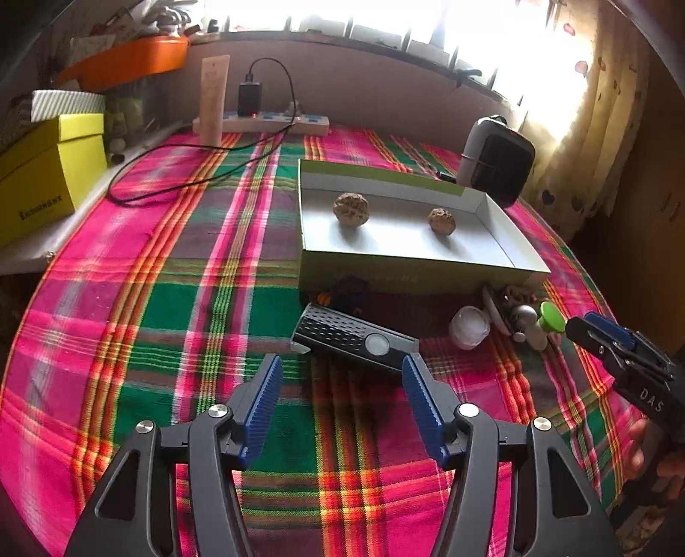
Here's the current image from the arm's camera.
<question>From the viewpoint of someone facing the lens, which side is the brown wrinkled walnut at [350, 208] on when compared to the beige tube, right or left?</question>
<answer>left</answer>
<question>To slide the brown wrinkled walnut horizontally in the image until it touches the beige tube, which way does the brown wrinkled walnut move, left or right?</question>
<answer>left</answer>
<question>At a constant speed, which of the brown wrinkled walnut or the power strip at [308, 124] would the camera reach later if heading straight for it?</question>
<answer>the power strip</answer>
